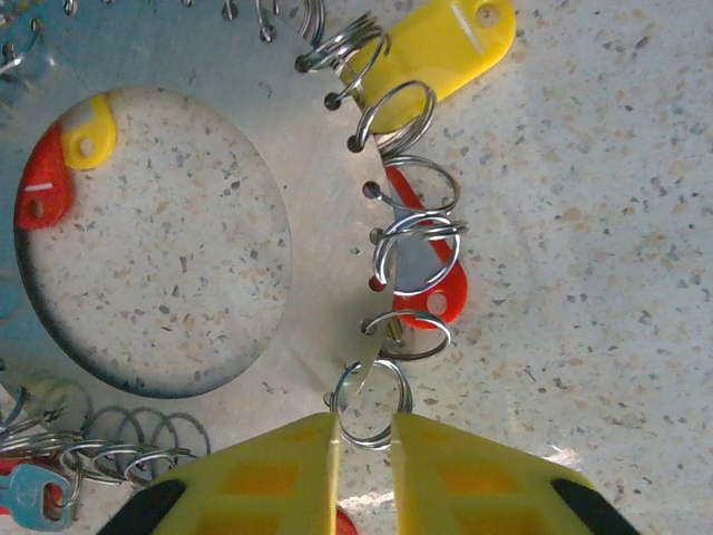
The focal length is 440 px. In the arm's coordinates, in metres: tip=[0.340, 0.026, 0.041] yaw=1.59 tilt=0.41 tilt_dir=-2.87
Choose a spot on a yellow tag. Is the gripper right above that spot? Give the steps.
Yellow tag: at (87, 138)
Going straight down, the gripper lands at: (376, 386)
Offset right in the image ≈ -0.084 m
Offset up in the image ≈ 0.073 m
Image right, in the arm's axes = (cos(yaw), sin(yaw)) = (cos(1.59), sin(1.59)) = (-0.019, 1.000)
Image up, in the arm's axes = (-sin(yaw), cos(yaw)) = (-1.000, -0.019)
Move = offset right × image right + offset up × image up = -0.084 × (-0.019, 1.000) + 0.073 × (-1.000, -0.019) = (-0.071, -0.085) m
Target = tip + move = (0.340, 0.026) + (-0.071, -0.085) = (0.269, -0.059) m
Length of the move = √((-0.071)² + (-0.085)²) = 0.111 m
Lined up (within 0.02 m)? 0.111 ≥ 0.02, so no
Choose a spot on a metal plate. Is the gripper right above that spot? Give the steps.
Metal plate: at (174, 47)
Going straight down, the gripper lands at: (376, 386)
Offset right in the image ≈ -0.055 m
Offset up in the image ≈ 0.096 m
Image right, in the arm's axes = (cos(yaw), sin(yaw)) = (cos(1.59), sin(1.59)) = (-0.019, 1.000)
Image up, in the arm's axes = (-sin(yaw), cos(yaw)) = (-1.000, -0.019)
Move = offset right × image right + offset up × image up = -0.055 × (-0.019, 1.000) + 0.096 × (-1.000, -0.019) = (-0.095, -0.057) m
Target = tip + move = (0.340, 0.026) + (-0.095, -0.057) = (0.245, -0.031) m
Length of the move = √((-0.095)² + (-0.057)²) = 0.111 m
Lined up (within 0.02 m)? 0.111 ≥ 0.02, so no
